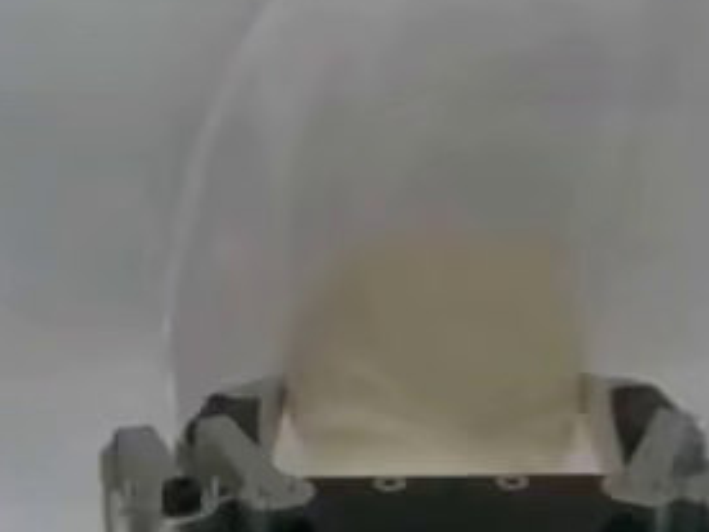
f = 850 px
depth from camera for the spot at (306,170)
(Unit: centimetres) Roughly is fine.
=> Roughly 23 cm.
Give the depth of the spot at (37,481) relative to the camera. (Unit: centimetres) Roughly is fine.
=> Roughly 26 cm.
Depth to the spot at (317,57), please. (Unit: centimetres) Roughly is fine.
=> Roughly 22 cm.
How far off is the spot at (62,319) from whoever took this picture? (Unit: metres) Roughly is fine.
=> Roughly 0.25 m.
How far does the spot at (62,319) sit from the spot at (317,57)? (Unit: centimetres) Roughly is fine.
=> Roughly 11 cm.
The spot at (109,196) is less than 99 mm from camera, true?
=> Nope.
